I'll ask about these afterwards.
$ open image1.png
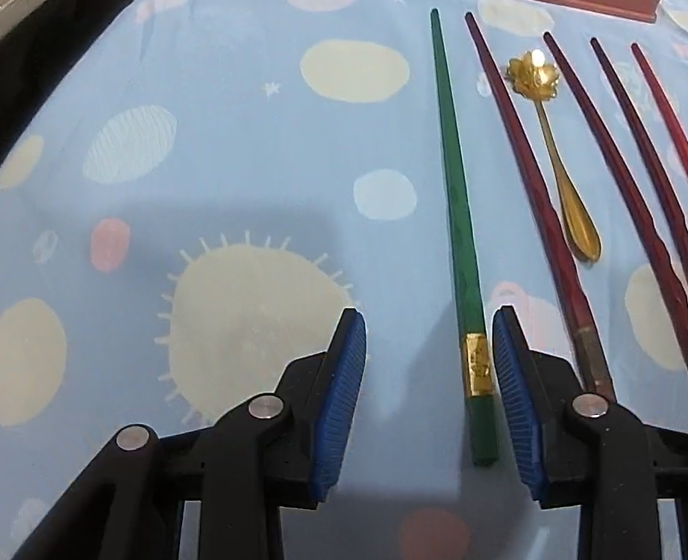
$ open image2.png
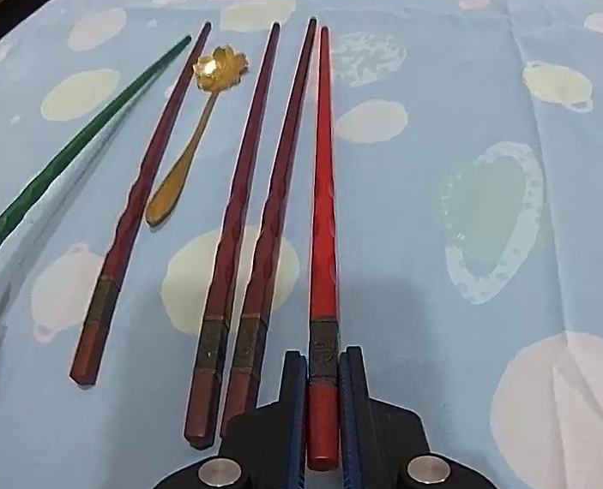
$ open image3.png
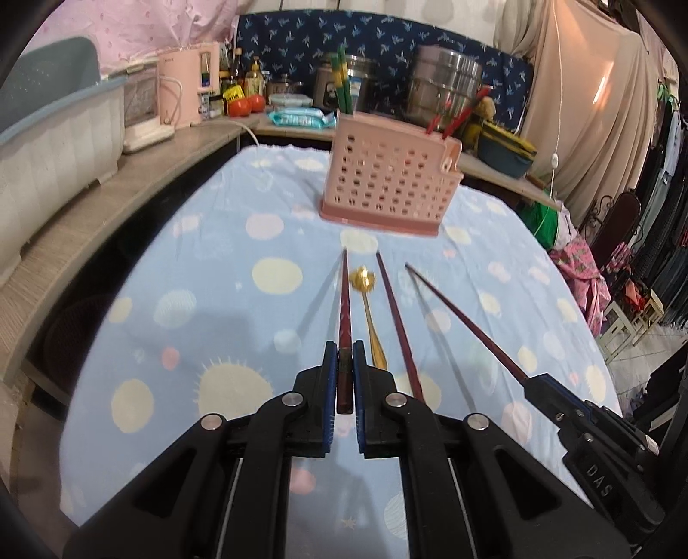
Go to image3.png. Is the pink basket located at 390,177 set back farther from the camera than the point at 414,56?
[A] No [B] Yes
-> [A]
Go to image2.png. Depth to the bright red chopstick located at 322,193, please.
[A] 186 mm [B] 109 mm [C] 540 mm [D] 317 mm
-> [A]
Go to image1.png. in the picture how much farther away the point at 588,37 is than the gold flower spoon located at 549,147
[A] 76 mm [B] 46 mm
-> [B]
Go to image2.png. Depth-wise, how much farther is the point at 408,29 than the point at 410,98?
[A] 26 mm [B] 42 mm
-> [B]
